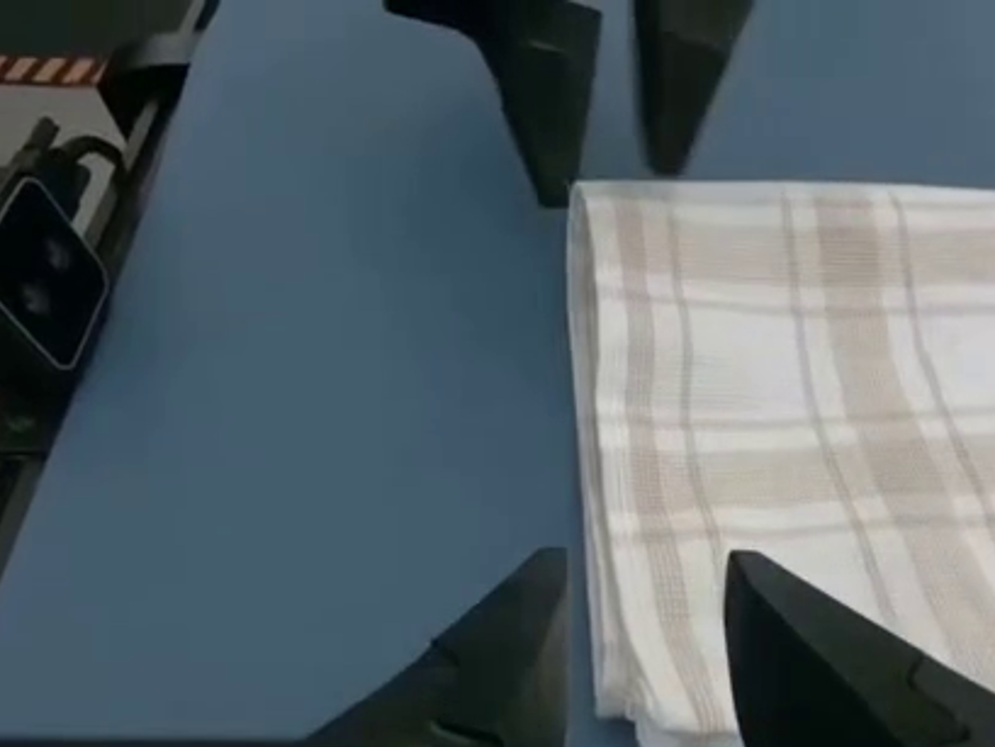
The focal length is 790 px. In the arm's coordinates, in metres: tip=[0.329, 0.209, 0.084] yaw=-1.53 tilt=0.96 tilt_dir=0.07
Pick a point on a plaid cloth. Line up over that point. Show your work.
Plaid cloth: at (979, 397)
Spot straight below the gripper: (639, 737)
Error right in the picture ≈ 0.101 m
Error up in the picture ≈ 0.093 m
Picture right, in the arm's axes = (cos(yaw), sin(yaw)) = (cos(-1.53), sin(-1.53)) = (0.041, -0.999)
Picture up, in the arm's axes = (-sin(yaw), cos(yaw)) = (0.999, 0.041)
Move = error right * picture right + error up * picture up = 0.101 * (0.041, -0.999) + 0.093 * (0.999, 0.041) = (0.097, -0.097) m
Goal = tip + move = (0.329, 0.209) + (0.097, -0.097) = (0.426, 0.112) m
Length of the move = sqrt(0.097^2 + (-0.097)^2) = 0.137 m
Already lined up (within 0.02 m)? 0.137 >= 0.02, so no
